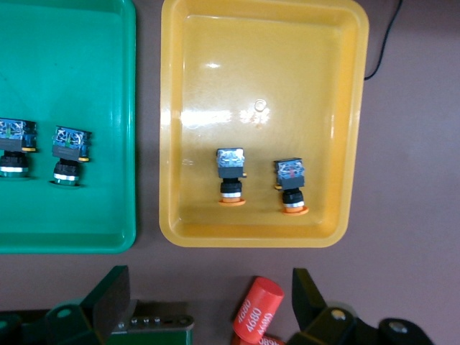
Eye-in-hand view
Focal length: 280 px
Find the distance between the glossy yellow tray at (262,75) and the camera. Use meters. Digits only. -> 0.382
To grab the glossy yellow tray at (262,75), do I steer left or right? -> right
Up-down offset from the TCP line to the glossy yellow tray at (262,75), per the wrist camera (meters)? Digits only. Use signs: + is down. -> -0.168
